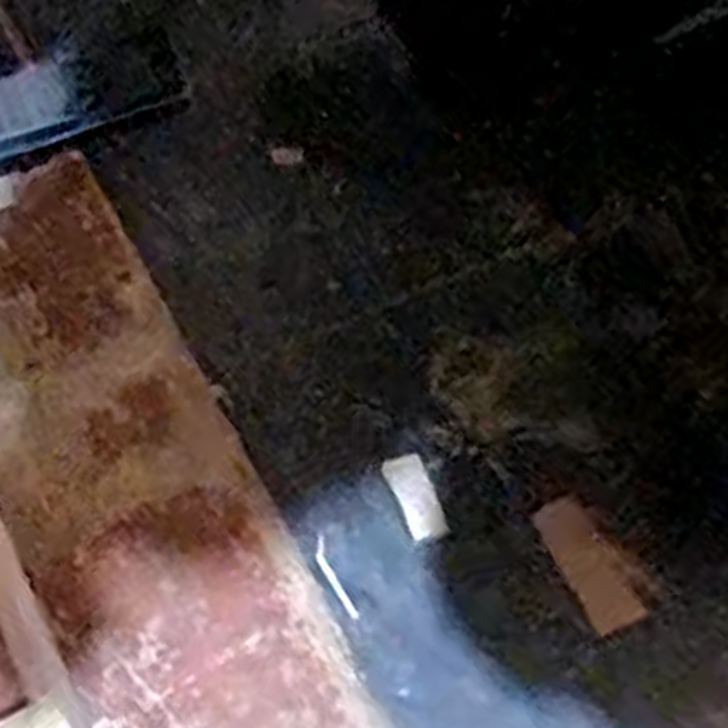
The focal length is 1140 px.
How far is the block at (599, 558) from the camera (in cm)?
51.7
